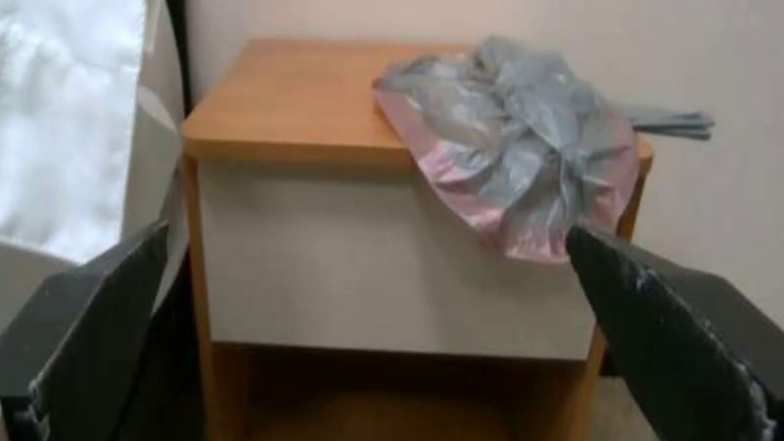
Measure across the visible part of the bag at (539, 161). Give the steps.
True size ~ 22.7 cm
Opposite edges: (412, 60), (617, 223)
Size in pixels = sqrt((617 - 412)**2 + (223 - 60)**2) = 262 px
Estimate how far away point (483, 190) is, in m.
0.359
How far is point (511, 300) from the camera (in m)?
0.441
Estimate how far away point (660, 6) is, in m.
0.661
